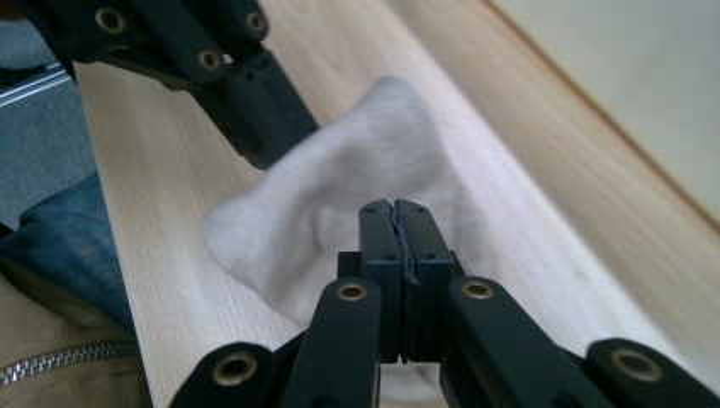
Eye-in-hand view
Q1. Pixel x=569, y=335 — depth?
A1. 129 millimetres

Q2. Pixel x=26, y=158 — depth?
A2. 1032 millimetres

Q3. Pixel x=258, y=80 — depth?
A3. 104 millimetres

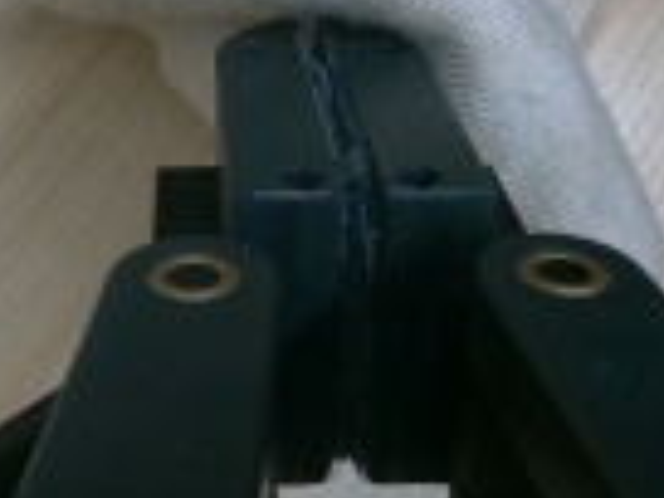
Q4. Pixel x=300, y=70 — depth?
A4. 84 millimetres

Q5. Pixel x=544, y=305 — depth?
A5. 67 millimetres

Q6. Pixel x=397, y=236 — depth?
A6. 71 millimetres

